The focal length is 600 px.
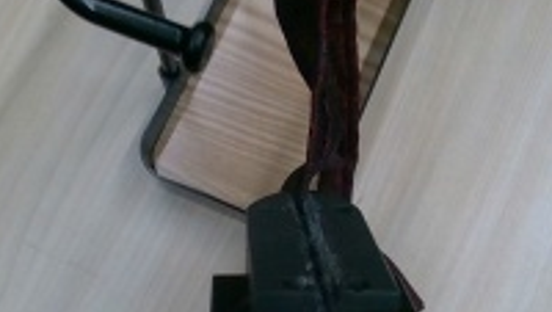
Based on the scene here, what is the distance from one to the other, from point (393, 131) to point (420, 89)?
30 millimetres

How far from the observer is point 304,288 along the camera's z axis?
83 millimetres

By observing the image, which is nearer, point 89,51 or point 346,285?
point 346,285

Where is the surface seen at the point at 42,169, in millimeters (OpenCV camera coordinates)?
(-131, 8, 331)

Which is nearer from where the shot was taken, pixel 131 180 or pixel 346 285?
pixel 346 285

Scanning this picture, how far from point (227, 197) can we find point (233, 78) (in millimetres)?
68

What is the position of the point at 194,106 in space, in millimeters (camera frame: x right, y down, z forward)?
(-45, -27, 332)

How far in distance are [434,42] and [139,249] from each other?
20.4 cm

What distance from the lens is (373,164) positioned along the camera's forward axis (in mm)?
333

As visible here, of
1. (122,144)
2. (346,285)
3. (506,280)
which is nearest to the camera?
(346,285)

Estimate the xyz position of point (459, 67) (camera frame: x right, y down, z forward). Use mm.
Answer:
(104, -50, 351)

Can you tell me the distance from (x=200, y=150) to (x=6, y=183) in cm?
11.1

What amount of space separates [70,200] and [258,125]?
11.1 cm

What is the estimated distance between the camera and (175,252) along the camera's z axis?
1.041 ft

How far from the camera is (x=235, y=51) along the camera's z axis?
34.3 centimetres

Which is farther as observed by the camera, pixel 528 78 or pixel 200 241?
pixel 528 78

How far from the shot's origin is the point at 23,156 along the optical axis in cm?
33.3

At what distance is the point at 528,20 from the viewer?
0.360 metres

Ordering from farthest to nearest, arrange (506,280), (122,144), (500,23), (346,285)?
1. (500,23)
2. (122,144)
3. (506,280)
4. (346,285)

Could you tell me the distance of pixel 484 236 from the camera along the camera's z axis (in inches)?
12.68

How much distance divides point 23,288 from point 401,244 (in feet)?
0.669

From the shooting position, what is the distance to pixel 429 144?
336 millimetres

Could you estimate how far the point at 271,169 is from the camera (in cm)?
32.3
